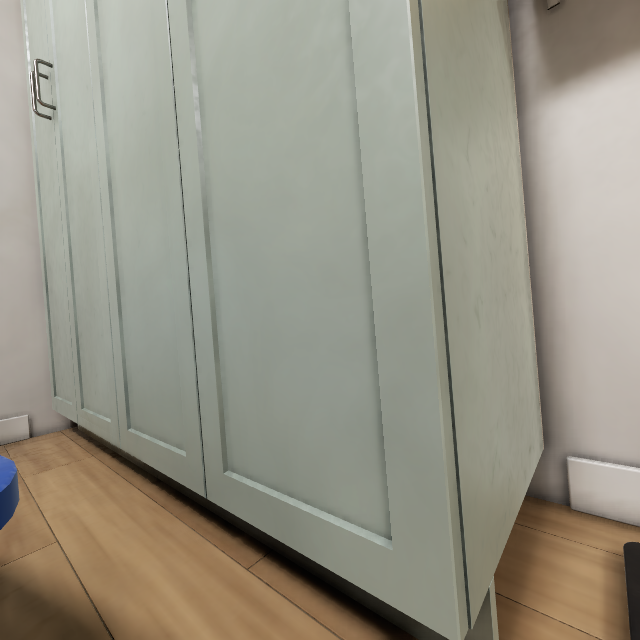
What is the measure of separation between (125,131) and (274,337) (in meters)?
0.546

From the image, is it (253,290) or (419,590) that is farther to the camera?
(253,290)

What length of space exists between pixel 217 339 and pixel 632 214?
611mm

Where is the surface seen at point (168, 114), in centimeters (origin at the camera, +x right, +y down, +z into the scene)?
(-22.4, -30.4, 48.1)

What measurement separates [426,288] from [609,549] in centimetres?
49.2

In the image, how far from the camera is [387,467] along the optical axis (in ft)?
0.872

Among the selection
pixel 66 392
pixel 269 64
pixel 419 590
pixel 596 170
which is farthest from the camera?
pixel 66 392

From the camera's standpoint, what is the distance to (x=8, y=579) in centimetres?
46.6

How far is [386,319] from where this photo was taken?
0.851ft

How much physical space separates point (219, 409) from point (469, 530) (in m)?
0.311

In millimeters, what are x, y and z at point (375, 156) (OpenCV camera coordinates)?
(44, -130, 258)

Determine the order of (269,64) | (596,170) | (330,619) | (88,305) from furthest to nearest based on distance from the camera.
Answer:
(88,305)
(596,170)
(330,619)
(269,64)

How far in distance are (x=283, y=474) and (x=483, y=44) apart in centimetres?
56.1

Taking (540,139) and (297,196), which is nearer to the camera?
(297,196)

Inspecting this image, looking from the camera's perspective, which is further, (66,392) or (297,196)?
(66,392)

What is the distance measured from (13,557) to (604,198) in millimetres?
1065

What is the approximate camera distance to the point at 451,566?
23.5 centimetres

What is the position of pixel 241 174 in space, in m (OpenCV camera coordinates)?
(-0.093, -0.172, 0.383)

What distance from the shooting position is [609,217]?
18.90 inches

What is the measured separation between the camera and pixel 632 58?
1.496 ft

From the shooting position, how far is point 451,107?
287mm

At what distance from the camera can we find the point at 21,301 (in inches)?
45.68

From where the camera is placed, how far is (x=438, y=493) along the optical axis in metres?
0.239
